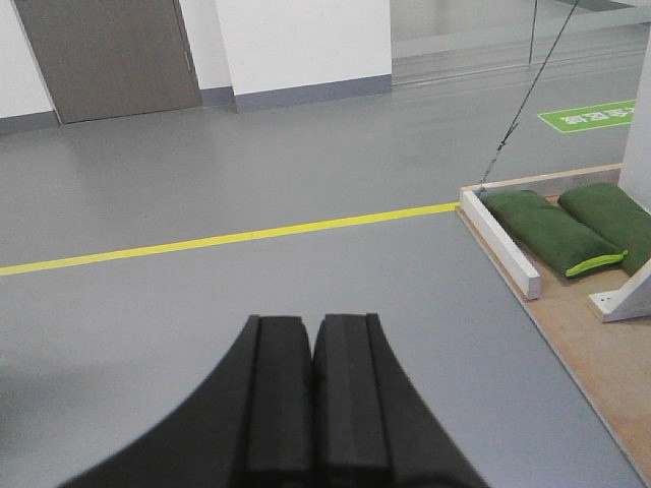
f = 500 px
> how far away is pixel <221, 108> from the camera in this shot
1: 5.29 m
2: 3.20 m
2
> Pixel <485, 99> farther than pixel <160, 242> by?
1: 1.75 m
2: 0.84 m
3: 0.58 m
4: 1.21 m
2
> Distance between pixel <221, 108> and pixel <126, 87> please
1: 1.75 m
2: 0.61 m
3: 0.36 m
4: 1.03 m
2
> Between pixel <485, 99> and pixel <420, 404>, how far is it?
1: 2.87 m
2: 1.46 m
3: 5.63 m
1
> Which of these is closer to the viewer: pixel <126, 87> or pixel <420, 404>?
1: pixel <126, 87>
2: pixel <420, 404>
2
> what is distance of pixel <281, 46> to the camera
1: 1.89 m
2: 2.91 m
2
> Length of the straight line joining pixel <160, 242> and pixel <281, 46>?
1: 1.07 m
2: 1.53 m
2
